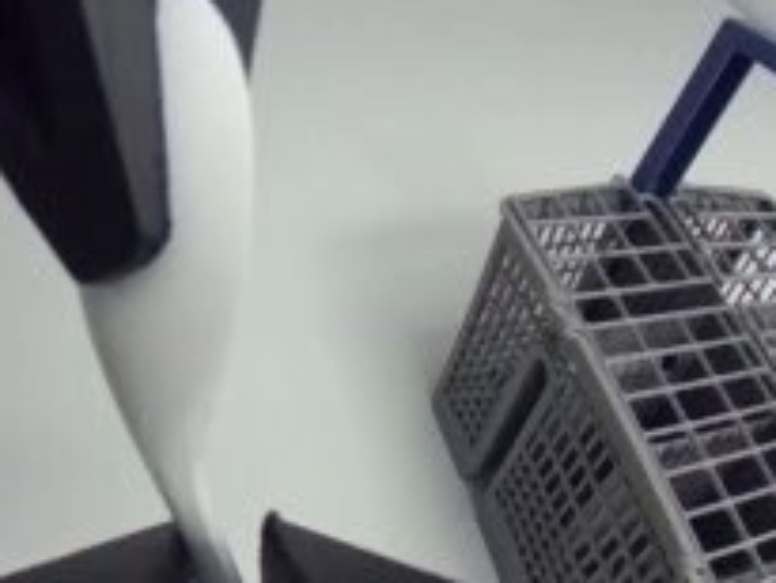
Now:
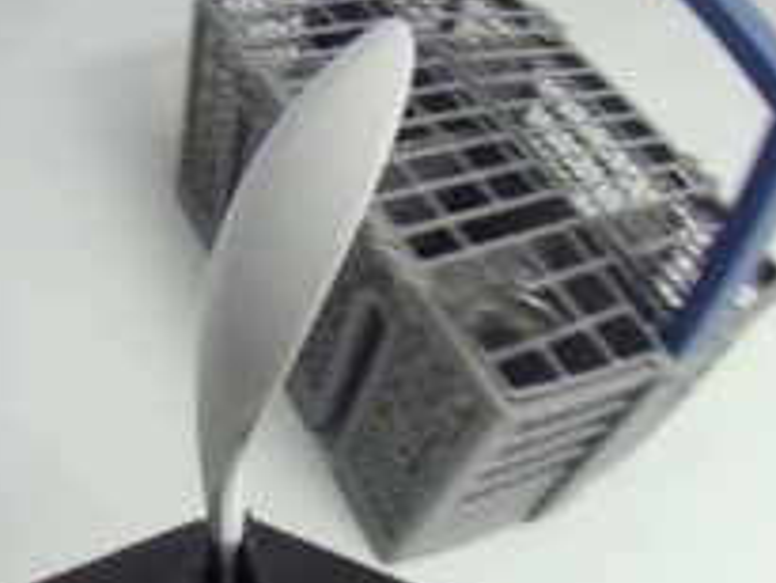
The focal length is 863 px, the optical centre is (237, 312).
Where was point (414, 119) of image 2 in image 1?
[720, 409]
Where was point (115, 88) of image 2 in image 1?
[370, 268]
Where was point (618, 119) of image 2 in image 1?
out of view
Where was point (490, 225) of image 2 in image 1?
out of view
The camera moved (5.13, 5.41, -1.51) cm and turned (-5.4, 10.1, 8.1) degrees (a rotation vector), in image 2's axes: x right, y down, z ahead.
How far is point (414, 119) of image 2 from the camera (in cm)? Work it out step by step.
In image 1: (720, 409)
Lens distortion: too large to triangulate
Depth ≈ 28.6 cm
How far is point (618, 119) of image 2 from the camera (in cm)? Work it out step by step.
In image 1: out of view, so can't triangulate
Depth ≈ 30.6 cm
